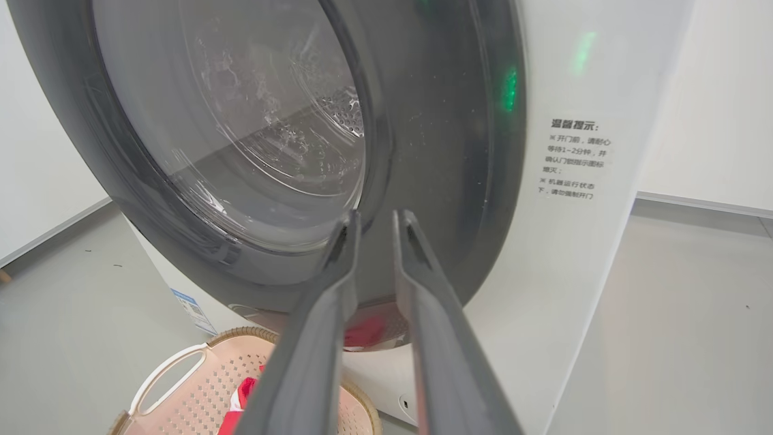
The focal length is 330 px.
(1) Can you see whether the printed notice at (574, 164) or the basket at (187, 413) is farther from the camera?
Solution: The basket
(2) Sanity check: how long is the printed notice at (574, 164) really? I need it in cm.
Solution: 4.2 cm
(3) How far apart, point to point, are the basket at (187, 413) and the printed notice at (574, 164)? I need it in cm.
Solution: 48.5 cm
